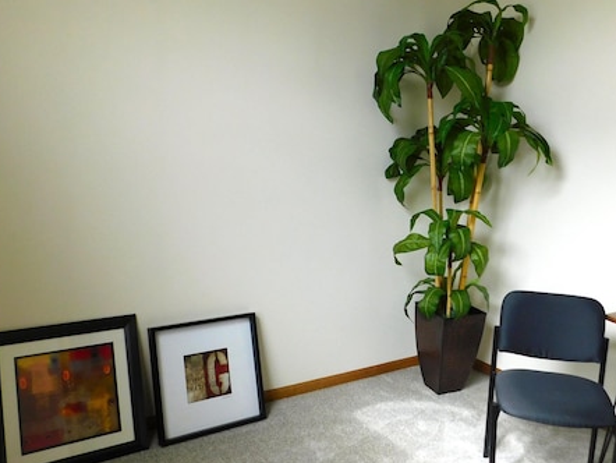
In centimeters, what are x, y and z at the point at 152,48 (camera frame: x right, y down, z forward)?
(-76, -91, 226)

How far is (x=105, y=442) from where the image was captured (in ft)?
7.33

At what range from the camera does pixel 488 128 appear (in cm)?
235

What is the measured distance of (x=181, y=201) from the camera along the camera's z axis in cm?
240

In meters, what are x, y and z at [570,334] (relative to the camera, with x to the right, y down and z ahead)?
(1.23, 0.48, 1.94)

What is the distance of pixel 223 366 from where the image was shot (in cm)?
250

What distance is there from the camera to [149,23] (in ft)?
7.37

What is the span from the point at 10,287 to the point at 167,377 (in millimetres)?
826

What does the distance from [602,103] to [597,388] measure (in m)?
1.49

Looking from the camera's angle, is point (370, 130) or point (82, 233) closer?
point (82, 233)

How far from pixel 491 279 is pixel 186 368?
2.03 metres

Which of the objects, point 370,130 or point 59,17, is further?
point 370,130

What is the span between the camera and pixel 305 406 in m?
2.63

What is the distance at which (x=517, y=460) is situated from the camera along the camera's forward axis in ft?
6.67

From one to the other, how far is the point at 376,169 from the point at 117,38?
1.59 metres

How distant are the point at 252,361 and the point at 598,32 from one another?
104 inches

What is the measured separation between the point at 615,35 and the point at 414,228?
160 centimetres

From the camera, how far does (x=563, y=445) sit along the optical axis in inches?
84.0

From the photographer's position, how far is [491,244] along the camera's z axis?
2.95m

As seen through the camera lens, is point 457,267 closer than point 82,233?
No

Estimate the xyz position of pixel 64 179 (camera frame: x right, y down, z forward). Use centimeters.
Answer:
(-111, -24, 218)
